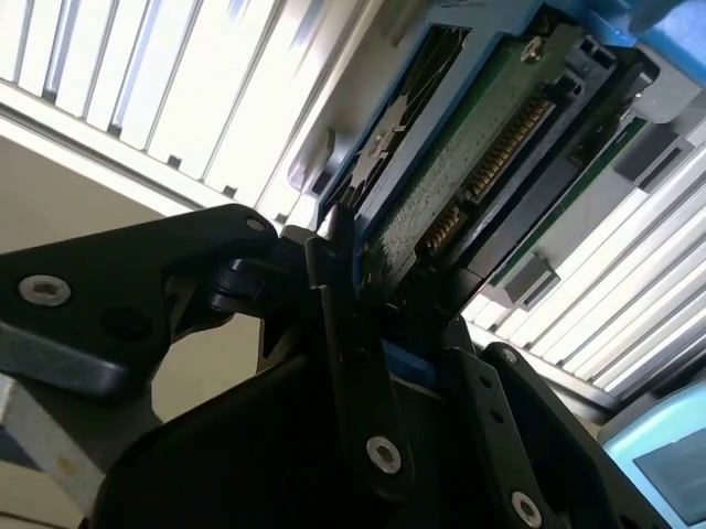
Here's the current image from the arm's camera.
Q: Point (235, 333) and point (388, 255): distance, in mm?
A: around 295 mm
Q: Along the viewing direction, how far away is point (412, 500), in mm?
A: around 70 mm
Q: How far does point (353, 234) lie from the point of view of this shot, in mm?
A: around 143 mm
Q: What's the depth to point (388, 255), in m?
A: around 0.125 m
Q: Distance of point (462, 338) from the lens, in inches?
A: around 4.7 in
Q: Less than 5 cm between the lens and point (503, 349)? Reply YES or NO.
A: NO
